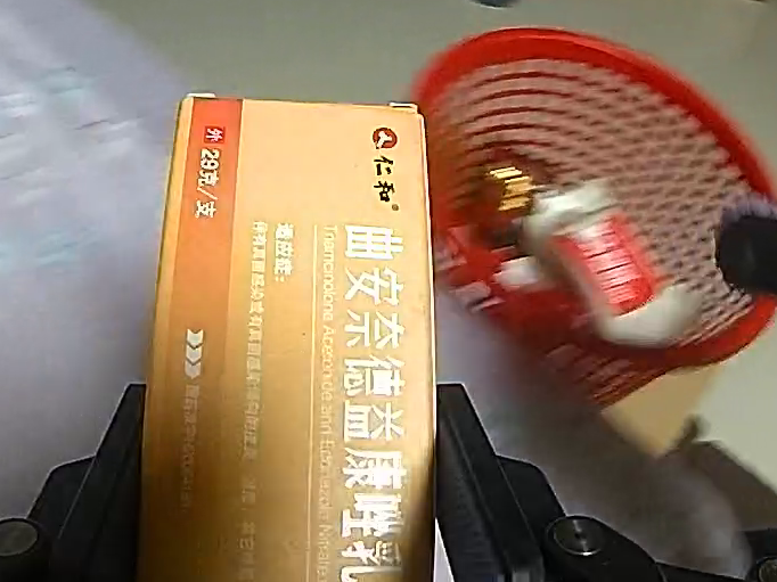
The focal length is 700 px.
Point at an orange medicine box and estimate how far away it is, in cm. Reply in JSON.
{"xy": [285, 556], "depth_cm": 9.4}
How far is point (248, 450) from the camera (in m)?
0.101
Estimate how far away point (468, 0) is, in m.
1.798
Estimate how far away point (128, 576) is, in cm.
8.6
